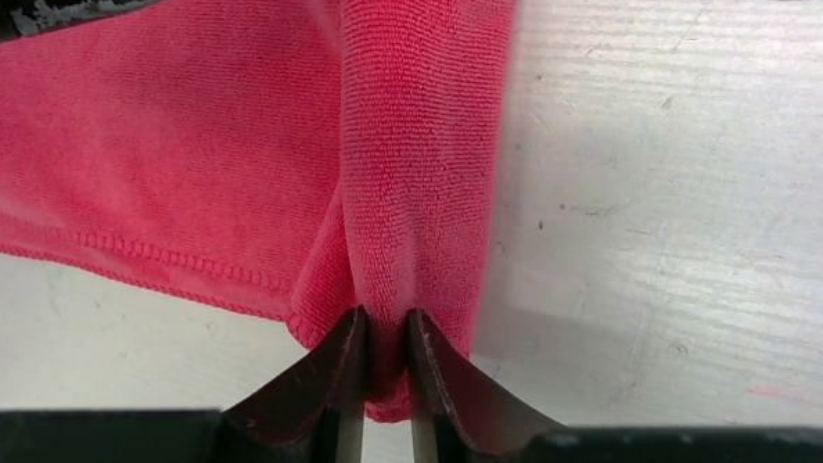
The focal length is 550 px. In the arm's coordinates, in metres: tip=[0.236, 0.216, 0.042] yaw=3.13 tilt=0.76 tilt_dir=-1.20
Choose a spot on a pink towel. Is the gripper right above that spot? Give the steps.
Pink towel: pixel (266, 143)
Spot straight below the gripper: (385, 322)
Error right in the picture ~ -0.048 m
Error up in the picture ~ 0.048 m
Picture right, in the arm's axes = (cos(yaw), sin(yaw)) = (cos(3.13), sin(3.13)) = (-1.000, 0.012)
Picture up, in the arm's axes = (-sin(yaw), cos(yaw)) = (-0.012, -1.000)
Move = error right * picture right + error up * picture up = -0.048 * (-1.000, 0.012) + 0.048 * (-0.012, -1.000) = (0.047, -0.049) m
Target = tip + move = (0.236, 0.216) + (0.047, -0.049) = (0.283, 0.167) m
Distance to move = sqrt(0.047**2 + (-0.049)**2) = 0.068 m
Lined up (within 0.02 m)? 0.068 >= 0.02, so no
